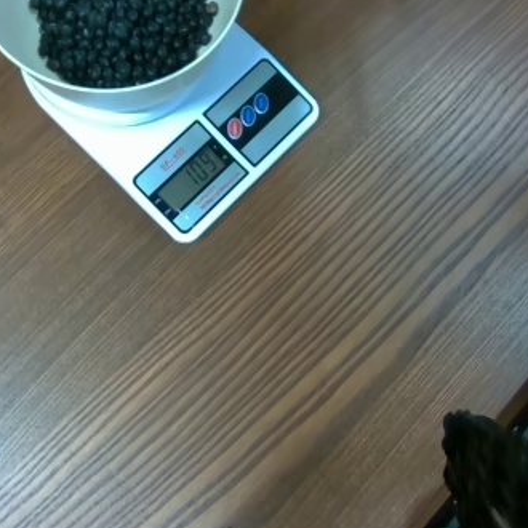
How far above or below the gripper's pointing line does the bowl near column 124, row 100 sit in the in-hand camera? Answer in a sentence.
It's 0.7 inches up.
does the gripper's pointing line pass within 0.7 inches of the scale near column 184, row 157
no
My fingers vs the bowl near column 124, row 100: how far apart, left to right? Tell me briefly.
Probably 2.2 inches left.
How much does the wrist need to advance for the fingertips to be even with the bowl near column 124, row 100? Answer in a sentence.
It's 10.0 inches.
How far from the camera would you say the scale near column 184, row 157 is? Answer in a sentence.
The camera is 14.8 inches from the scale near column 184, row 157.
